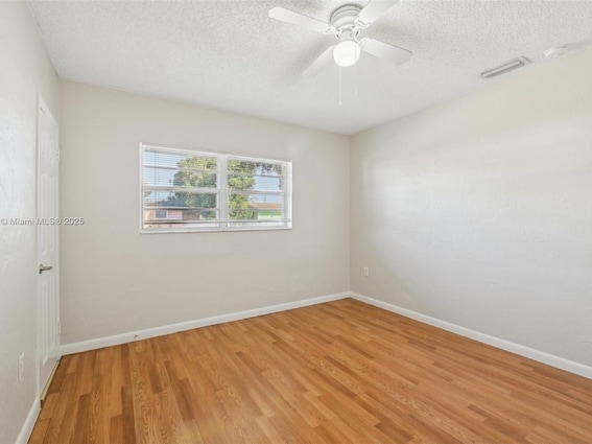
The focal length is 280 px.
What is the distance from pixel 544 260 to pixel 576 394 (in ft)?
3.34

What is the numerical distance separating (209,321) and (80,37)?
9.35 ft

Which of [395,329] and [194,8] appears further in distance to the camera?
[395,329]

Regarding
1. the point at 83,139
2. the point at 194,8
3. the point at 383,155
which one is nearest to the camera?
the point at 194,8

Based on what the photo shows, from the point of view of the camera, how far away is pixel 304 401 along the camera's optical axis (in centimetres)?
193

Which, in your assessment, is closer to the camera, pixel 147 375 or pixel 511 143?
pixel 147 375

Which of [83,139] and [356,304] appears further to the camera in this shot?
[356,304]

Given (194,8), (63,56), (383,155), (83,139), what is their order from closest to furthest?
(194,8) → (63,56) → (83,139) → (383,155)

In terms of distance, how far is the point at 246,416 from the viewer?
1782 mm

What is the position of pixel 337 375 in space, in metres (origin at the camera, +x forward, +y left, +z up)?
(2.26, -0.32, -1.22)

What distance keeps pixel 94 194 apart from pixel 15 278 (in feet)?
4.67

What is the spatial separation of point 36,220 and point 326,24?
2222 millimetres

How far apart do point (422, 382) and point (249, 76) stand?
2943 mm

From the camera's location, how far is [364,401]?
1945mm

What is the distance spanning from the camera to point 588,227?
2.34 metres

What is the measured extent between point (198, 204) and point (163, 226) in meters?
0.46

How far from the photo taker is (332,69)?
252cm

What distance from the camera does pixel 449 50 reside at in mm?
2268

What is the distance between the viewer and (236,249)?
3.47 meters

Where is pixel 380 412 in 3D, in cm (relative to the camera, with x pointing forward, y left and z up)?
(185, -54, -123)

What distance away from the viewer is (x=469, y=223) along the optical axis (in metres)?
3.07

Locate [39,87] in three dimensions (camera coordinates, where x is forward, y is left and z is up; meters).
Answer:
(1.88, 1.79, 0.94)

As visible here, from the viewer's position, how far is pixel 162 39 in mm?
2019
